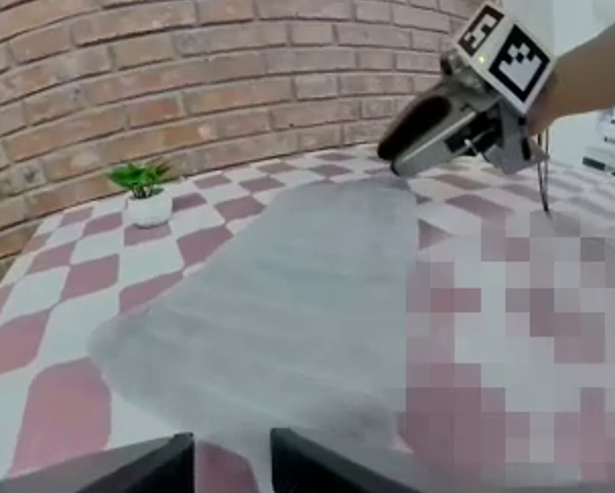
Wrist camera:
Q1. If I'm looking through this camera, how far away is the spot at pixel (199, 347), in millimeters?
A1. 193 mm

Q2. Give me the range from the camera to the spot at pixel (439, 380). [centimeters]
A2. 17.3 cm

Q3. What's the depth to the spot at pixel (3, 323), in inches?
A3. 7.8 in

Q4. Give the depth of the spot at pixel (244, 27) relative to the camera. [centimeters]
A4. 56.3 cm

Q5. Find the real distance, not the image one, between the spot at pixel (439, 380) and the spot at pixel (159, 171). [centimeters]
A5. 39.2 cm

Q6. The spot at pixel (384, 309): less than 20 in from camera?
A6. Yes

